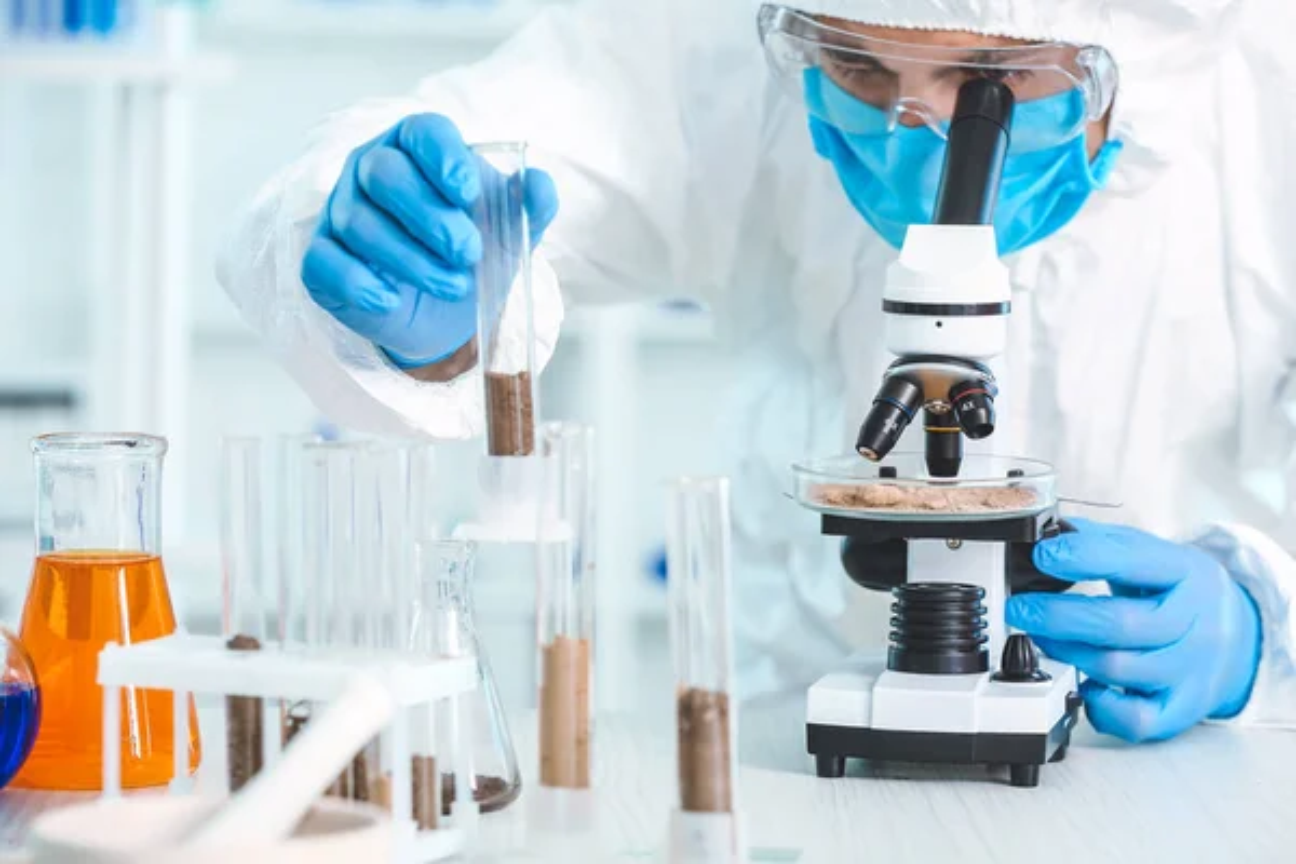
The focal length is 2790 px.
So how long's the petri dish (centimetres)?
=> 9.9
I'm about to grab the blue latex glove at [409, 240]. How wide is it (centimetres)?
=> 9.2
Estimate the test tube with soil at [567, 605]'s real width, not how big it looks in the image. (in centimetres)
=> 1.8
how long is the thing, the microscope
(in centimetres)
=> 26.0
Looking at this photo, what's the depth of the petri dish (centimetres)?
=> 105.5
How wide is the microscope, so I know how far to open the claw (centimetres)?
=> 9.7
